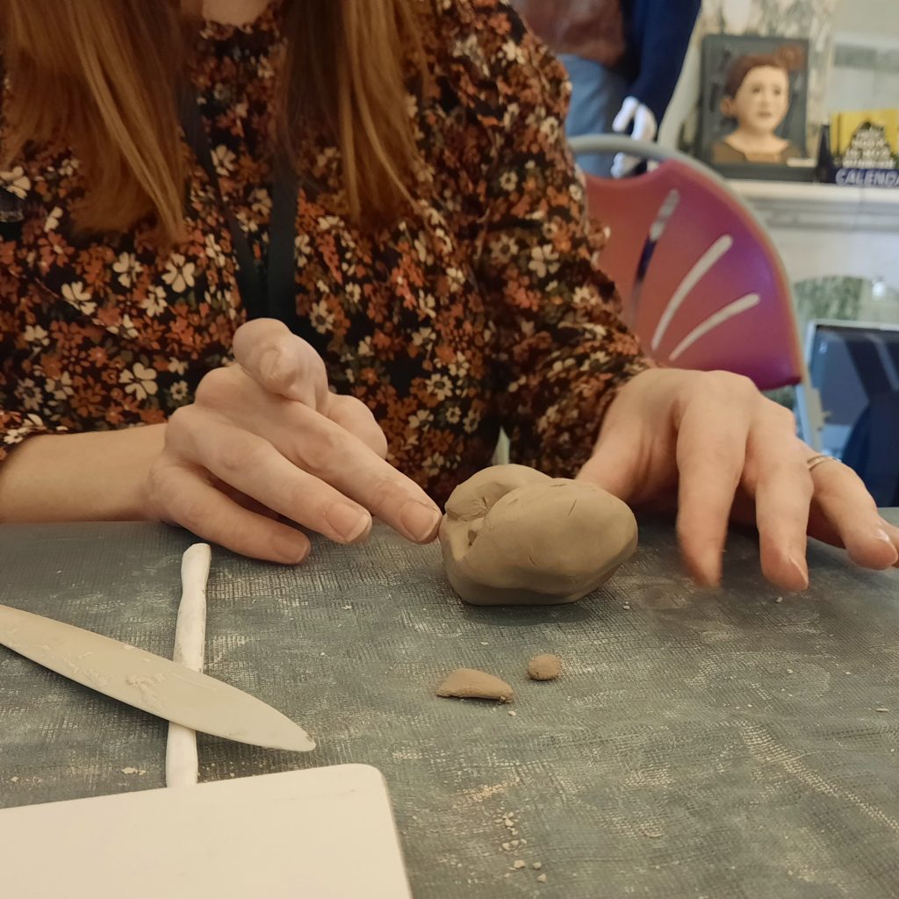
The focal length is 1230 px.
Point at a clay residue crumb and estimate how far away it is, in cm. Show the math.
Position in the image: (475, 686)
Edges: (442, 683), (512, 689)
Apparent span = √((512 - 442)² + (689 - 683)²) = 70 px
Actual span ≈ 2.8 cm
Distance = focal length × actual span / apparent span = 1230 × 2.8 / 70 = 49.2 cm
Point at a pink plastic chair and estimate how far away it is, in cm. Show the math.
Position in the image: (698, 269)
Edges: (598, 135), (816, 437)
Apparent span = √((816 - 598)² + (437 - 135)²) = 372 px
Actual span ≈ 38.0 cm
Distance = focal length × actual span / apparent span = 1230 × 38.0 / 372 = 125.6 cm
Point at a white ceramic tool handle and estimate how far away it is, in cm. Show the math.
Position in the image: (189, 658)
Edges: (180, 786), (197, 543)
Apparent span = √((197 - 180)² + (786 - 543)²) = 244 px
Actual span ≈ 10.1 cm
Distance = focal length × actual span / apparent span = 1230 × 10.1 / 244 = 50.9 cm
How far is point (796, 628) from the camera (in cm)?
55.1
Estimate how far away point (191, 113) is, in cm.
77.3
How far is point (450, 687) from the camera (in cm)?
48.7
